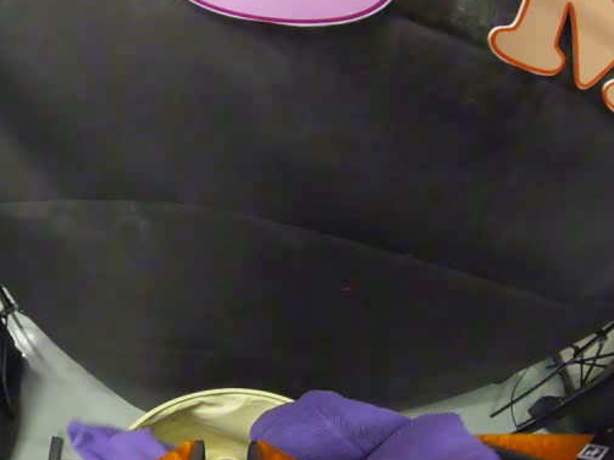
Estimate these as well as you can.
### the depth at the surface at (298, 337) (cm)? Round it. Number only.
65

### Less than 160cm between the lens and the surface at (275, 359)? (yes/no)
Yes.

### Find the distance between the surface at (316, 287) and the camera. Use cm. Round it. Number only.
57

